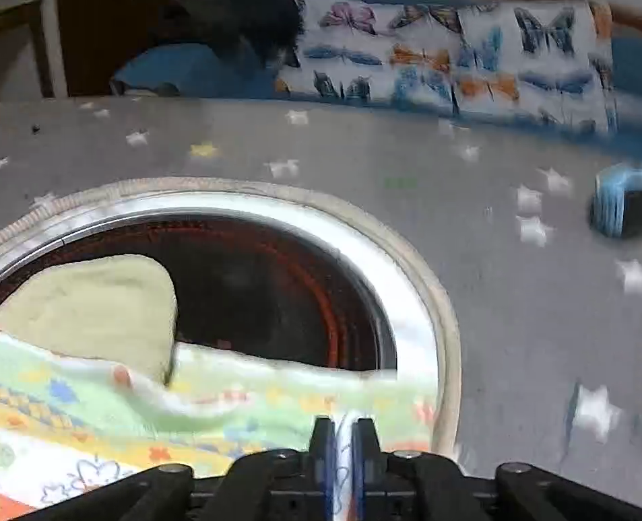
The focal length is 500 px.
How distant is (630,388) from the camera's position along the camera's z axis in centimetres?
18.0

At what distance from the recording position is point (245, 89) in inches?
60.63

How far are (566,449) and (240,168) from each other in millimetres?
274

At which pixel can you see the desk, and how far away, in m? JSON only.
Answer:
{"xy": [578, 329], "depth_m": 0.211}

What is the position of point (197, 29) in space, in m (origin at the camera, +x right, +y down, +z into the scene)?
(-0.364, -0.681, 1.327)

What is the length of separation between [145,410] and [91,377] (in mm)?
23

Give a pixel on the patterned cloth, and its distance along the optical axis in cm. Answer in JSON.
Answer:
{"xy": [5, 417], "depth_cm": 13.4}

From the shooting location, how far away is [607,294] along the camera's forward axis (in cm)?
23.4

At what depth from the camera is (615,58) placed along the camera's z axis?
1.45 meters

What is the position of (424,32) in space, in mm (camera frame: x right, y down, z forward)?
(339, -782, 1552)

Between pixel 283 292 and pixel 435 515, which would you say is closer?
pixel 435 515

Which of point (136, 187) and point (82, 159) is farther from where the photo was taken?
point (82, 159)

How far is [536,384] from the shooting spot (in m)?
0.18

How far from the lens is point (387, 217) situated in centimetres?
29.2

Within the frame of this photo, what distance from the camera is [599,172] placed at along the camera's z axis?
1.212ft

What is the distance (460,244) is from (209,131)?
248mm

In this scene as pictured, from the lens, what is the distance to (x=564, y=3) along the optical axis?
140.3 cm

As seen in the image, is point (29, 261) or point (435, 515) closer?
point (435, 515)

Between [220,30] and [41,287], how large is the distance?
52.97 inches
